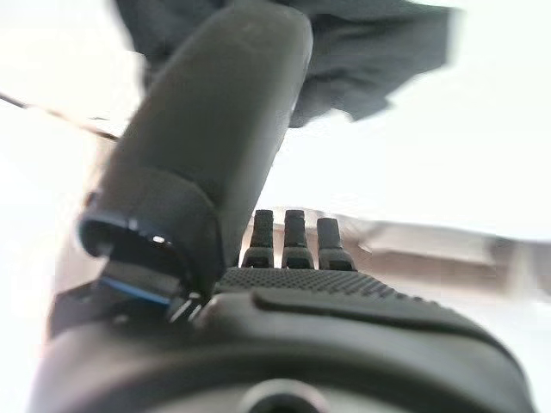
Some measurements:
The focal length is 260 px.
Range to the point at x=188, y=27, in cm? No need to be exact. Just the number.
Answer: 34
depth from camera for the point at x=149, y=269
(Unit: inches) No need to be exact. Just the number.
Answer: 2
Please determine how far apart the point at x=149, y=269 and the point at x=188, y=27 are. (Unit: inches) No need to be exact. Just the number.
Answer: 15
